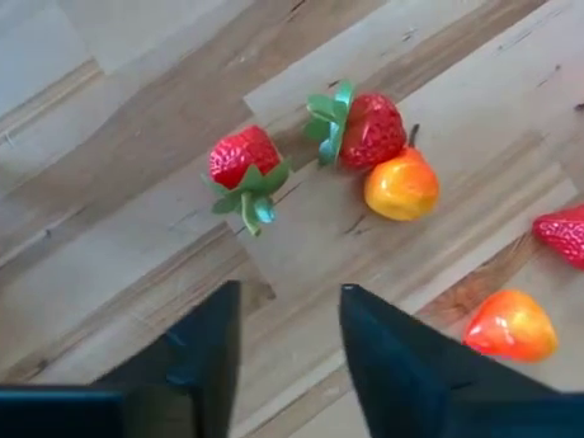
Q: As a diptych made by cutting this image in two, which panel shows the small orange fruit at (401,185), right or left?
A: Right
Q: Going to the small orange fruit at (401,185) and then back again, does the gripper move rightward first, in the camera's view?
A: Yes
